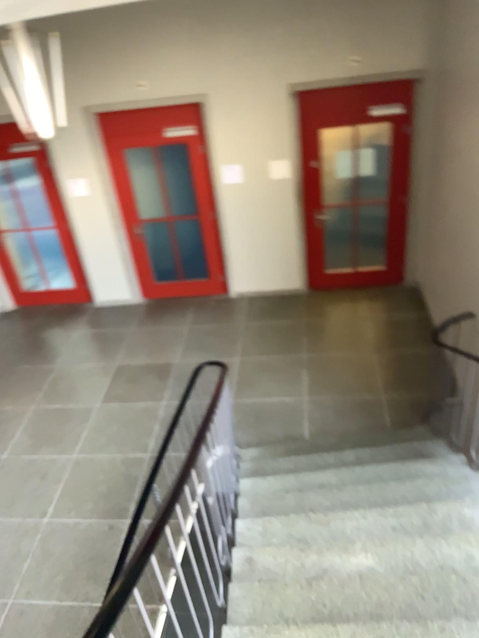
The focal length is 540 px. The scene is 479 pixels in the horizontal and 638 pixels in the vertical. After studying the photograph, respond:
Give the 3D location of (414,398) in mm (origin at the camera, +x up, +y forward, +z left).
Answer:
(-749, 4934, -1594)

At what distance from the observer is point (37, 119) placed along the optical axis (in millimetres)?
3773

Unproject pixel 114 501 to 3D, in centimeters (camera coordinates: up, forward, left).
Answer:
(-150, 438, 102)

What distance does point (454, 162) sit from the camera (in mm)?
4797

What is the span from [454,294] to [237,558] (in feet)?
10.4

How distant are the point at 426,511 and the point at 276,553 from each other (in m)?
0.98

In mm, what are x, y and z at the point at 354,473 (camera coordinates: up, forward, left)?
(-1105, 3795, -803)

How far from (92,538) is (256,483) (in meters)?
1.41

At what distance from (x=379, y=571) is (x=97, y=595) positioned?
2.14m

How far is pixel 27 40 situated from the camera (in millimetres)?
3539

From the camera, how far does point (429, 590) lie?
2432 millimetres

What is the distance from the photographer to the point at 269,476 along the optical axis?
3881mm

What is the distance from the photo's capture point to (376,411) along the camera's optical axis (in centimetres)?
489

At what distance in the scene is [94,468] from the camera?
15.6 ft

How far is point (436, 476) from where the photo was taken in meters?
3.64

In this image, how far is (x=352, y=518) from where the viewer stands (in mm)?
3150
